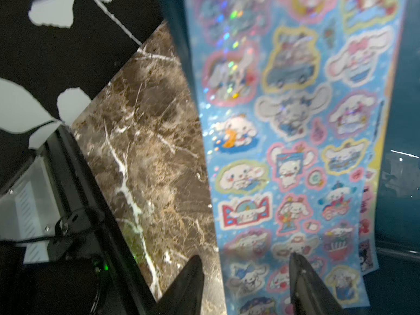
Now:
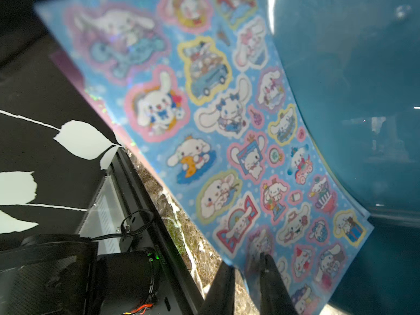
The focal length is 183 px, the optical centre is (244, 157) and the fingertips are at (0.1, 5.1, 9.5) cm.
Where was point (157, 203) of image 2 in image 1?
[111, 202]
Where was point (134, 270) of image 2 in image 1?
[75, 281]
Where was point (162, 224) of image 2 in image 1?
[115, 227]
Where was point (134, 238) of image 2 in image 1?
[74, 241]
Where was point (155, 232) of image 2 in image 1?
[105, 236]
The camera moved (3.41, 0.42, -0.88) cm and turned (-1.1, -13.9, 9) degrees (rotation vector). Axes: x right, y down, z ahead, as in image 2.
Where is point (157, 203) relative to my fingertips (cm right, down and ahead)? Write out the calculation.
Match in image 1: (111, 202)
Lens distortion: small
Without the rotation = (111, 202) rotated by (1.1, 13.9, -9) degrees = (177, 207)
Disparity in x = 177 - 157 = 20 px
Pixels from centre = 177 - 244 = -67 px
Depth = (focal length × move right - pixels from centre × move ahead) / disparity = (183 × 3.41 - (-67) × (-0.88)) / 20 = (624.03 - 58.96) / 20 = 565.07 / 20 = 28.3 cm
Right of the camera ≈ -13.5 cm
Down from the camera ≈ 6.7 cm
From the fingertips = (right, down, depth) - fingertips = (-13.5, 6.7, 28.3) - (0.1, 5.1, 9.5) = (-13.6, 1.6, 18.8) cm
Between the fingers? no
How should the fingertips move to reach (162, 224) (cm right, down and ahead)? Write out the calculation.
Match in image 1: (115, 227)
Lens distortion: small
Without the rotation = (115, 227) rotated by (1.1, 13.9, -9) degrees = (183, 229)
Disparity in x = 183 - 162 = 21 px
Pixels from centre = 183 - 244 = -61 px
Depth = (focal length × move right - pixels from centre × move ahead) / disparity = (183 × 3.41 - (-61) × (-0.88)) / 21 = (624.03 - 53.68) / 21 = 570.35 / 21 = 27.2 cm
Right of the camera ≈ -12.2 cm
Down from the camera ≈ 9.3 cm
From the fingertips = (right, down, depth) - fingertips = (-12.2, 9.3, 27.2) - (0.1, 5.1, 9.5) = (-12.3, 4.2, 17.7) cm
Between the fingers? no
